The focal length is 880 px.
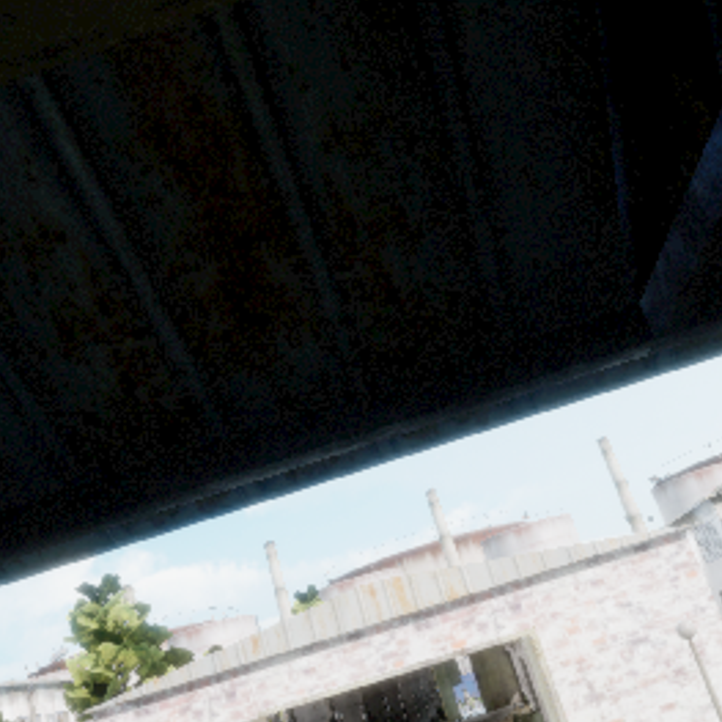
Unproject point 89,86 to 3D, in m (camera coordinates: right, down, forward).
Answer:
(-0.44, -0.44, 1.36)

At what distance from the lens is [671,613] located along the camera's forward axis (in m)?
17.5

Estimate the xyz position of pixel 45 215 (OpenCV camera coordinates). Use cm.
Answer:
(-55, -26, 149)

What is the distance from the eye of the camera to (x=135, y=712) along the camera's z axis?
18.4m

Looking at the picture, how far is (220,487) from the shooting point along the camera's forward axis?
1839mm

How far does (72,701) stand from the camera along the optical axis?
31765 mm

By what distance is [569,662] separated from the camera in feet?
57.5

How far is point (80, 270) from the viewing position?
1567mm

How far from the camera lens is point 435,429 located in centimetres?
196

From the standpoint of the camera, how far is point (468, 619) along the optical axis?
1801 cm

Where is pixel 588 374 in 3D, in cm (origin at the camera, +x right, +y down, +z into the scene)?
(49, 2, 194)

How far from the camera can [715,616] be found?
57.1 ft
